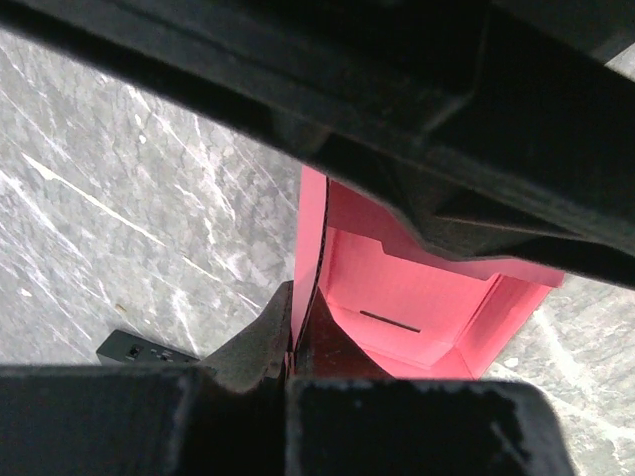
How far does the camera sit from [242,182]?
0.711 ft

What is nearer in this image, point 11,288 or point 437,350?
point 437,350

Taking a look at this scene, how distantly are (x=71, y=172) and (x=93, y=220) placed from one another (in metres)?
0.04

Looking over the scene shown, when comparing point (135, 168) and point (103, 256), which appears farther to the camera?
point (103, 256)

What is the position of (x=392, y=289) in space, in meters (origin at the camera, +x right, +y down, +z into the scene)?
(0.036, 0.025, 0.209)

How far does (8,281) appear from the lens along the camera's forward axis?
0.38 m

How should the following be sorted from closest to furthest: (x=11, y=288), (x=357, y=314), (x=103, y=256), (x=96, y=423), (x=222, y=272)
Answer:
(x=96, y=423) → (x=357, y=314) → (x=222, y=272) → (x=103, y=256) → (x=11, y=288)

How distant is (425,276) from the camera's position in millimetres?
198

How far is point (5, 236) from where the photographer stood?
335 millimetres

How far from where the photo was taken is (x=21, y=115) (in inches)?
9.50

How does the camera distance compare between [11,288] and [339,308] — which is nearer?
[339,308]

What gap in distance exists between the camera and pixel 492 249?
0.08 meters

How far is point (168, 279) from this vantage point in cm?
29.4

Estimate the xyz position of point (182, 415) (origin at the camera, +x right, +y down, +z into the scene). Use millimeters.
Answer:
(-10, 13, 32)

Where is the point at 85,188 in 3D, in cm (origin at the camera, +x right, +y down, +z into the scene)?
(-14.1, -3.0, 26.2)

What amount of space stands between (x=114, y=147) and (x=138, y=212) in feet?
0.14

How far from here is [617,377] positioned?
0.698 ft

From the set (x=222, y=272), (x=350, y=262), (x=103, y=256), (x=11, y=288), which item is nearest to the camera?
(x=350, y=262)

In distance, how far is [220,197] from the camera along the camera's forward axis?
0.748 ft

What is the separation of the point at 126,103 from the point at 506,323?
0.20m

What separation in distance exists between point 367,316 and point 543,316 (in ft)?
0.28

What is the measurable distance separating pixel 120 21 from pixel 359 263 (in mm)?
174
